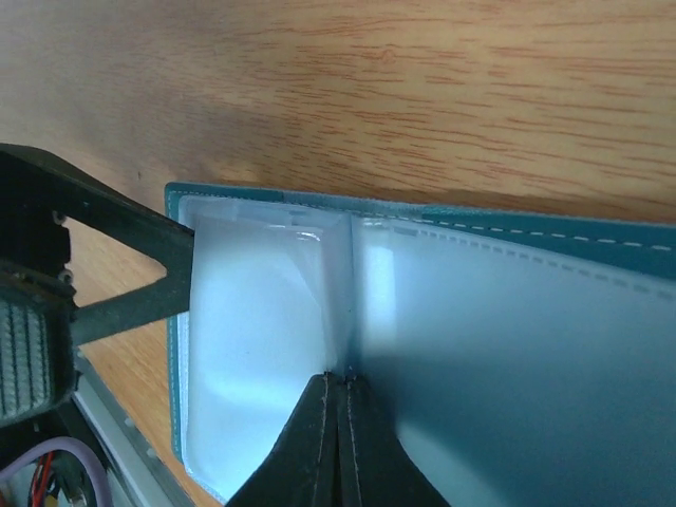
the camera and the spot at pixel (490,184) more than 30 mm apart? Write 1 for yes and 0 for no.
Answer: 1
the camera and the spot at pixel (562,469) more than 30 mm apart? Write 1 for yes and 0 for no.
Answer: 1
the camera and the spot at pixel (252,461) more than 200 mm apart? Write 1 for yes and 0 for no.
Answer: 0
